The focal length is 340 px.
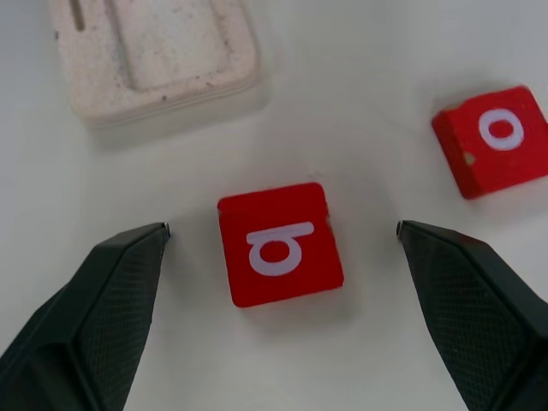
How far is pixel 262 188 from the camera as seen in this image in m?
0.111

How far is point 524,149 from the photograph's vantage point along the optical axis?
10.5 centimetres

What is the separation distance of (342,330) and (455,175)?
63 mm

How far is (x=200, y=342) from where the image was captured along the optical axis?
99mm

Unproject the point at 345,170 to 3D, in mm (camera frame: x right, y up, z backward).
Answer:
(26, 11, -114)

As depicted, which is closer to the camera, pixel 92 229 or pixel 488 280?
pixel 488 280

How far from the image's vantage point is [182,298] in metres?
0.102

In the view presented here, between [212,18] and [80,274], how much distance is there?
8.9 centimetres

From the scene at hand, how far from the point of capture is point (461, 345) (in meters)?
0.071

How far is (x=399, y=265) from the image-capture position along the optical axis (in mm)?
106

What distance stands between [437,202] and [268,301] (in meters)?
0.066

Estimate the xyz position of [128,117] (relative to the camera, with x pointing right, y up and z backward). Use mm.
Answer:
(-45, 27, -106)

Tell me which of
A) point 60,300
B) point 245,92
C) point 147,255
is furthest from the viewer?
point 245,92

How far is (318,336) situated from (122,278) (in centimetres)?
6.0

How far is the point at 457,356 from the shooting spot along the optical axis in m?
0.073

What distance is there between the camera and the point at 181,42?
0.356ft

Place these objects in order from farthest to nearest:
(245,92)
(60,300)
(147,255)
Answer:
(245,92)
(147,255)
(60,300)

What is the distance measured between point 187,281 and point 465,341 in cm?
7.4

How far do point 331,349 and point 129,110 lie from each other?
95 millimetres

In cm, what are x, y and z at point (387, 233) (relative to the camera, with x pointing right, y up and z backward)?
(3.8, -0.9, -10.9)

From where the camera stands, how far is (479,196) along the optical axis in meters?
0.107

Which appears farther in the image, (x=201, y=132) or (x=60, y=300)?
(x=201, y=132)

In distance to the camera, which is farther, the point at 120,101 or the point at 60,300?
the point at 120,101
